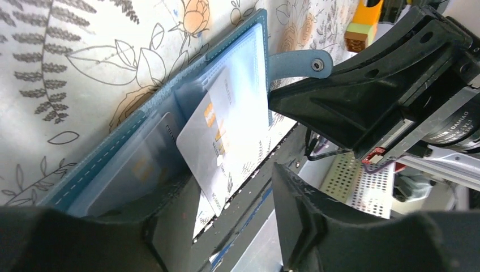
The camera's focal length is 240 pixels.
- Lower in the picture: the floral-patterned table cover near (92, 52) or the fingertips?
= the fingertips
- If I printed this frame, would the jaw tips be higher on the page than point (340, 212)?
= yes
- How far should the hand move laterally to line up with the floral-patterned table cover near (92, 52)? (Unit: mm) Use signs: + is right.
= -49
